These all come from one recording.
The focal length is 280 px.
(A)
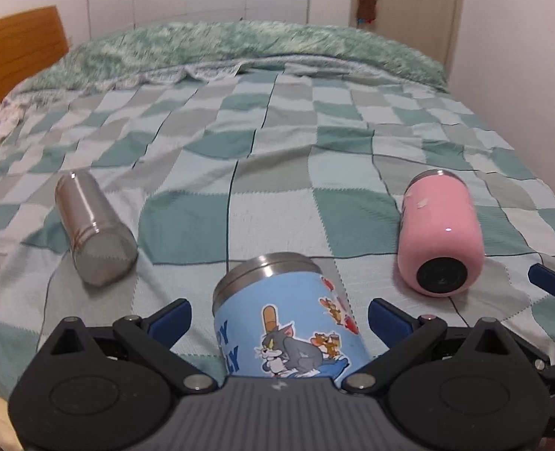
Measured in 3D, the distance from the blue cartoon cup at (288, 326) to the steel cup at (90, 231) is 7.2 inches.
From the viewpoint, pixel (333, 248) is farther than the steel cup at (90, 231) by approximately 2.9 inches.
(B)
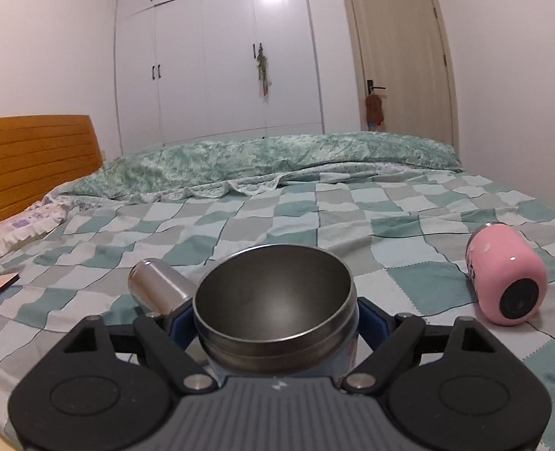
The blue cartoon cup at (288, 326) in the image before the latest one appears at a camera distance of 5.0 inches.
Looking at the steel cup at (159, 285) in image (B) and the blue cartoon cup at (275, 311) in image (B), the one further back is the steel cup.
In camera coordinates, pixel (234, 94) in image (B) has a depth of 78.4 inches.
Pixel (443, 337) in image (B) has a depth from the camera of 3.2 inches.
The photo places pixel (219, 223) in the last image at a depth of 23.4 inches.
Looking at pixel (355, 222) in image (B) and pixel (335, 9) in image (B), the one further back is pixel (335, 9) in image (B).
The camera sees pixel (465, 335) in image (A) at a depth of 3.1 inches.
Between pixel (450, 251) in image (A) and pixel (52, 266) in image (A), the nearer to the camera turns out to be pixel (450, 251) in image (A).
